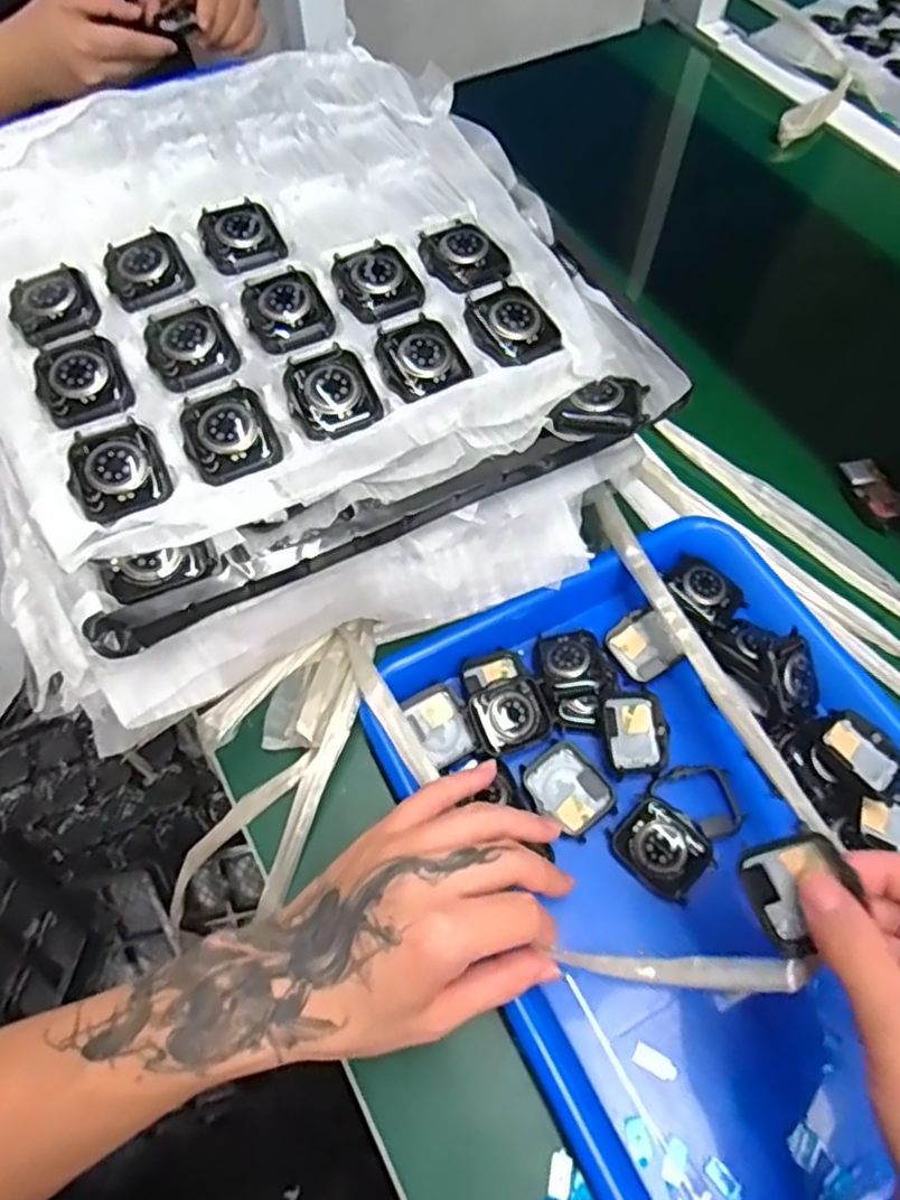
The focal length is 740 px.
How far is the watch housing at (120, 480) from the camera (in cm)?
31.7
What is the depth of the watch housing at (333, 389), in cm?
33.7
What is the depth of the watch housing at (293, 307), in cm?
35.3
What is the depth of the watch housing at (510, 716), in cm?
40.1
